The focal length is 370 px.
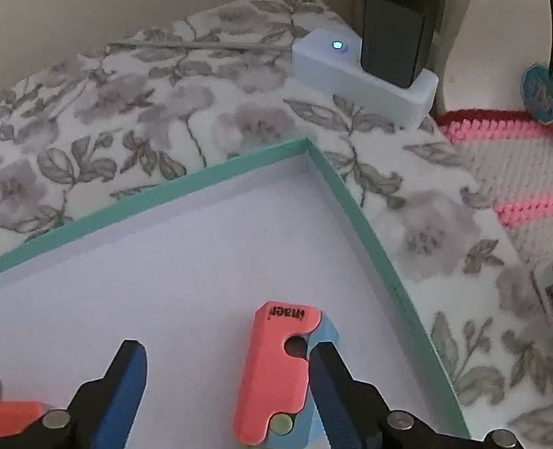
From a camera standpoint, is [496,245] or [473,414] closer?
[473,414]

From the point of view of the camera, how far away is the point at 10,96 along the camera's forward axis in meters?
0.35

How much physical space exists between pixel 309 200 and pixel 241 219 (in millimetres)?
44

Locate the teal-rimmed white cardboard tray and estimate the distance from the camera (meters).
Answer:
[217, 258], 0.216 meters

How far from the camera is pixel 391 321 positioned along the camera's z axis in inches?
7.41

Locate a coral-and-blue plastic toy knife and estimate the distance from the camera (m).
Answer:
(277, 380), 0.158 m

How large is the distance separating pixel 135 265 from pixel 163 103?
15.2cm

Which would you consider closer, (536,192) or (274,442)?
(274,442)

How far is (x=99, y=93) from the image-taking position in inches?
12.55

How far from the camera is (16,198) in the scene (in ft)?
0.85

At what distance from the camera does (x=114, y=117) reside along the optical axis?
11.66 inches

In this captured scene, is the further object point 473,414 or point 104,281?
point 104,281

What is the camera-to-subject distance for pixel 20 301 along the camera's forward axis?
0.676ft

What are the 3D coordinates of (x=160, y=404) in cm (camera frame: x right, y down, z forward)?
(-5.9, 9.5, 17.2)

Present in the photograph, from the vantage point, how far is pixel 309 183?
0.782 feet

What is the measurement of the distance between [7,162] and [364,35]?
0.33 meters

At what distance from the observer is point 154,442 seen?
0.529 ft

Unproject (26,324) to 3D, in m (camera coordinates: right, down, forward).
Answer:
(-0.164, 0.065, 0.198)

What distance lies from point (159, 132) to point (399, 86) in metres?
0.18
